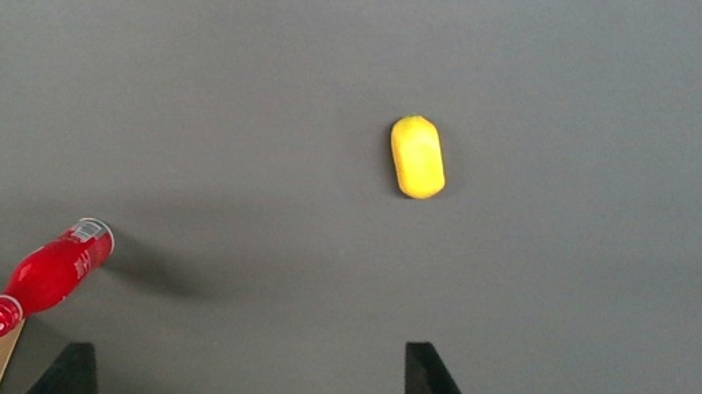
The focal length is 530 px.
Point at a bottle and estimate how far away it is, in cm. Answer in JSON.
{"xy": [45, 277], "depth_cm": 46.1}
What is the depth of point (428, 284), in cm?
57.1
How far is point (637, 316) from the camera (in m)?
0.566
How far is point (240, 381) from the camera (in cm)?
61.7
